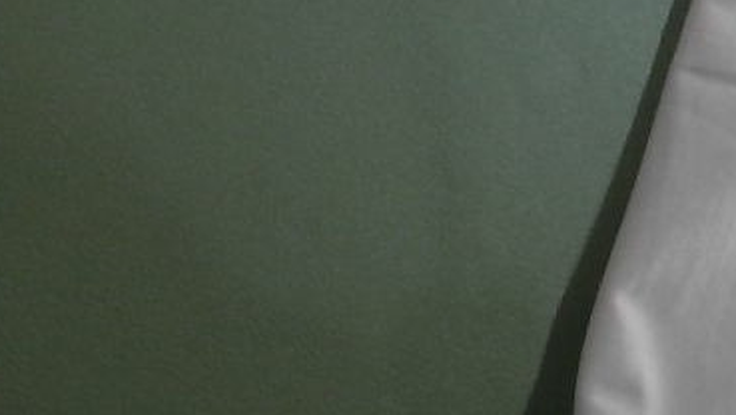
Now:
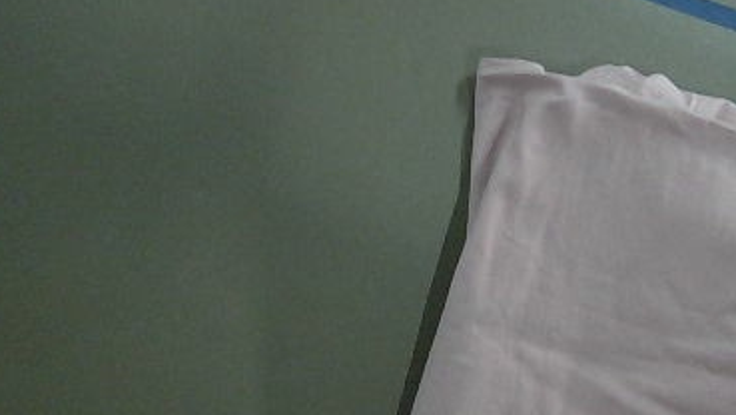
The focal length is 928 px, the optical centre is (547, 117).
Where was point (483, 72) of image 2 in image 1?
out of view
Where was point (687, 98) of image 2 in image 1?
out of view
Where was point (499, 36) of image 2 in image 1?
out of view
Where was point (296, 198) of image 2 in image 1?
out of view
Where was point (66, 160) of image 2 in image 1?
out of view
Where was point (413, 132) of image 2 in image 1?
out of view
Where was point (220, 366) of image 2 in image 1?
out of view
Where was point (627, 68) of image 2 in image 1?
out of view
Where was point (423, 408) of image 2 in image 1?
out of view
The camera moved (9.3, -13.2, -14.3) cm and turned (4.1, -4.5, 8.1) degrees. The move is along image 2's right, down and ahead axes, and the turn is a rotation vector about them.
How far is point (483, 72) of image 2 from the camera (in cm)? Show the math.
Same point in image 1: out of view, so can't triangulate
Depth by eye: about 37.1 cm
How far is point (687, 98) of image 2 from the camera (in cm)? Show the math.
Same point in image 1: out of view, so can't triangulate
Depth by eye: about 38.9 cm
